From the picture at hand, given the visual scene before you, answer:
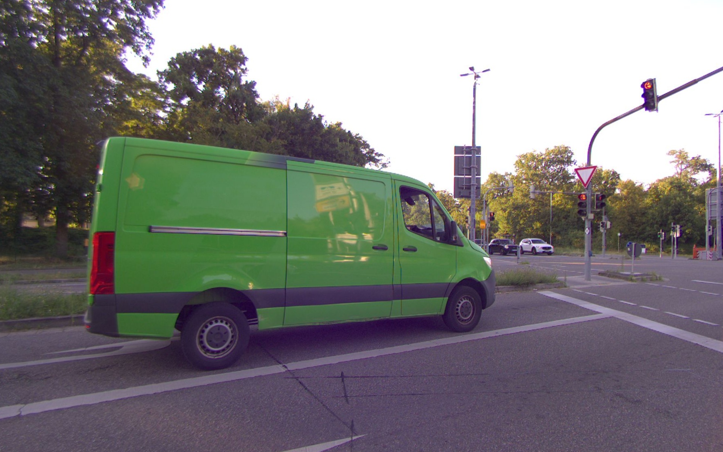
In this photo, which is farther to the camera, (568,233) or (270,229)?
(568,233)

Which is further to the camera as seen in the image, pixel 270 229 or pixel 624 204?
pixel 624 204

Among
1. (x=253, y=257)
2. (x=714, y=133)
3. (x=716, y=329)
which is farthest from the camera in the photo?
(x=714, y=133)

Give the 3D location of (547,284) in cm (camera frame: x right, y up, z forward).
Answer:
(558, -168, 1186)

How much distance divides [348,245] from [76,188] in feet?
9.44

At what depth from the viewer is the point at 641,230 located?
197 ft

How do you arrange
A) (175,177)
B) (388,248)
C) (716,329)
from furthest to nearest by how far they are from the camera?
(716,329) > (388,248) > (175,177)

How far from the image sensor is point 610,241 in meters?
60.3

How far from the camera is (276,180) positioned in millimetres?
4722

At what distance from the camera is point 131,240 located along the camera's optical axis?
391cm

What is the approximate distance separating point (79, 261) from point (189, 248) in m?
0.93

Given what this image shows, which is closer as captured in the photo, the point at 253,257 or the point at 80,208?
the point at 80,208

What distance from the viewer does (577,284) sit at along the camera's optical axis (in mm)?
11935

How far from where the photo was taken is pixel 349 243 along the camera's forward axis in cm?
511

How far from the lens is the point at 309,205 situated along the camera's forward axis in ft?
16.0

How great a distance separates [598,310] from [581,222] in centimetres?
7030

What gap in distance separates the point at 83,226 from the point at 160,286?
853mm

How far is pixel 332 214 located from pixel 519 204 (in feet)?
253

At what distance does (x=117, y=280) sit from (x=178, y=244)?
618mm

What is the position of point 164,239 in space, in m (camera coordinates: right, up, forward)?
(-1.98, -0.13, 4.06)

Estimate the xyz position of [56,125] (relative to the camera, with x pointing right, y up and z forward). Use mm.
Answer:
(-12999, 4125, 17354)

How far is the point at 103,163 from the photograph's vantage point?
3873mm

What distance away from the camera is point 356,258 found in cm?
515
